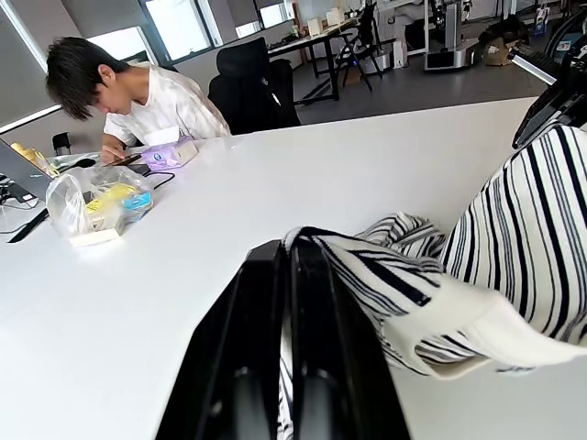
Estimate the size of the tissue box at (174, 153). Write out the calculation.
Physical size ~ 15.7 cm
Endpoints: (146, 163), (195, 147)
Apparent size = sqrt((195 - 146)**2 + (163 - 147)**2) = 52 px
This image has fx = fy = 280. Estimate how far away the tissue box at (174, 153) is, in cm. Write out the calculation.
Distance = focal length * physical size / apparent size = 280 * 15.7 / 52 = 84.5 cm
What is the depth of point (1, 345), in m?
0.402
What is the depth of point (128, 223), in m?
0.607
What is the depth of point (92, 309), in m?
0.411
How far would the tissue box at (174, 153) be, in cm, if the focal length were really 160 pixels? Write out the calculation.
Distance = focal length * physical size / apparent size = 160 * 15.7 / 52 = 48.3 cm
